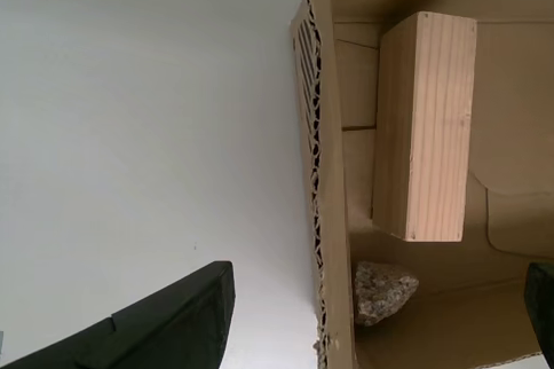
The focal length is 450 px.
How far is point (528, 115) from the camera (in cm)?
33.3
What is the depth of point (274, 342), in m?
0.31
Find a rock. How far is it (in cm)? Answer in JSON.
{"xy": [385, 285], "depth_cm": 27.0}
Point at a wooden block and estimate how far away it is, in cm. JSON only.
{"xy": [427, 53], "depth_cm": 24.0}
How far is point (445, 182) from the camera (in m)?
0.25
